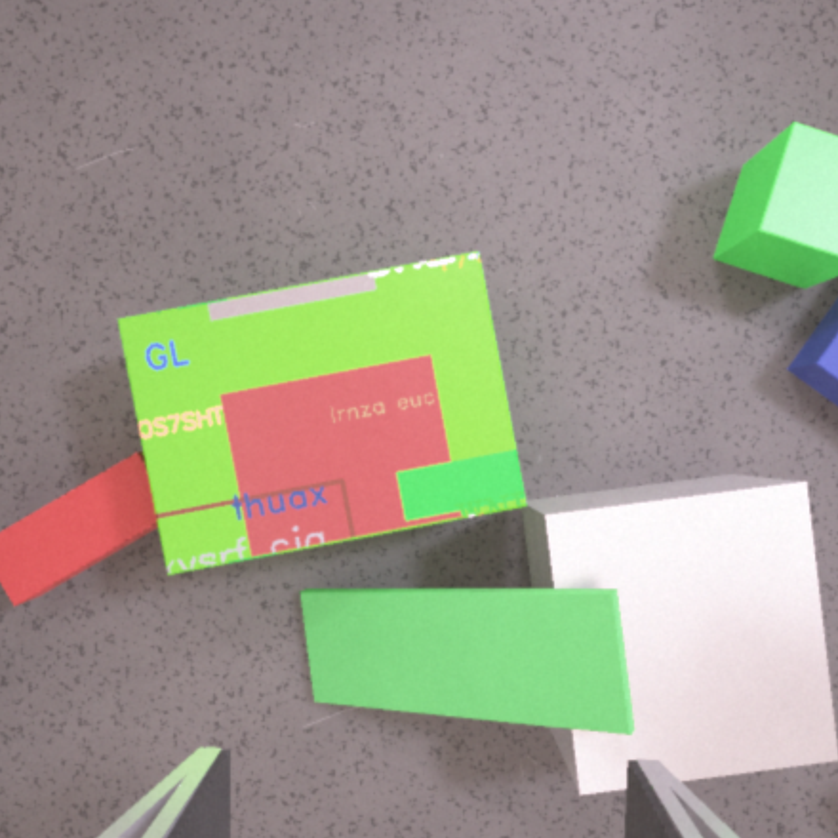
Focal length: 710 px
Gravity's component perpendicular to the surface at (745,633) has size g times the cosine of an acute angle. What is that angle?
about 0°
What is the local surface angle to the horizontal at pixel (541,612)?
about 31°
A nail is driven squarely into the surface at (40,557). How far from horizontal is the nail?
about 90°
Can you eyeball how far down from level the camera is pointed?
about 88°
